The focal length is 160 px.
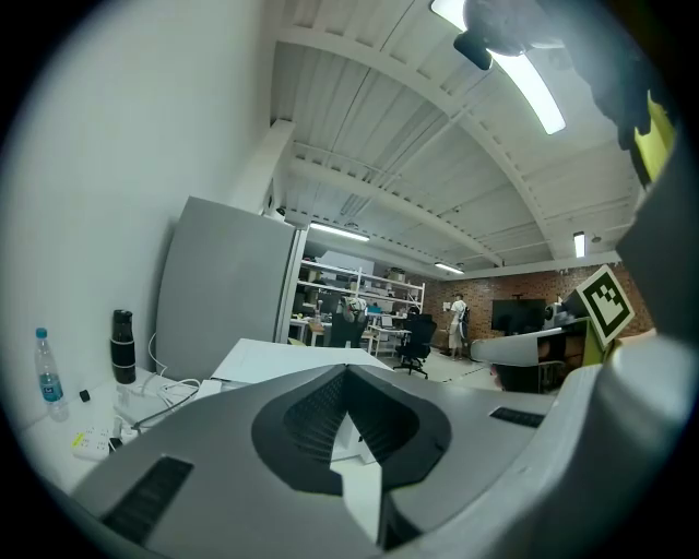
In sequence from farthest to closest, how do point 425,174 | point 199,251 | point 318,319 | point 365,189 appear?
point 318,319, point 365,189, point 425,174, point 199,251

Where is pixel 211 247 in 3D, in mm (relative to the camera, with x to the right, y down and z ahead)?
(-538, -129, 531)

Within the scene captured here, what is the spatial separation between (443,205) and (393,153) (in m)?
1.29

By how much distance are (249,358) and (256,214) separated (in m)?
0.57

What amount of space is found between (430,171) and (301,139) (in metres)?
1.64

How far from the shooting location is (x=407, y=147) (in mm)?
1502

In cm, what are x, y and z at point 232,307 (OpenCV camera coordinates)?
(-45.9, 10.6, 56.6)

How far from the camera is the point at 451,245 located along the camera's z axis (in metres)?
3.66

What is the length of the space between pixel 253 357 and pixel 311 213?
3529 mm

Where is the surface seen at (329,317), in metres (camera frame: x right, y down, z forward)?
(-0.361, 0.676, 2.962)

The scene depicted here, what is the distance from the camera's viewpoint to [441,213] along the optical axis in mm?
2573

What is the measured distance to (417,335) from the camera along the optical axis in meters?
2.91

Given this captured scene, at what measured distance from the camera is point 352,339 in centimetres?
214.1

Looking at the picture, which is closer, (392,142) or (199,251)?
(199,251)

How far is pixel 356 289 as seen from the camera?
3.60 m

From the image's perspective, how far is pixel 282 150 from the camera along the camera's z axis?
1268mm

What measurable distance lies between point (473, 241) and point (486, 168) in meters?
2.07

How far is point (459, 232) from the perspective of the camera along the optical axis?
2.91 m

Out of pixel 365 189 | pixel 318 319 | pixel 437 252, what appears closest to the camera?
pixel 365 189

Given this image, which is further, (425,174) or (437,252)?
(437,252)

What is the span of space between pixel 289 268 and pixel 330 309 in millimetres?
2291

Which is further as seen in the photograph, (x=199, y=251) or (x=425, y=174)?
(x=425, y=174)

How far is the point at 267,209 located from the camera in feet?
4.78
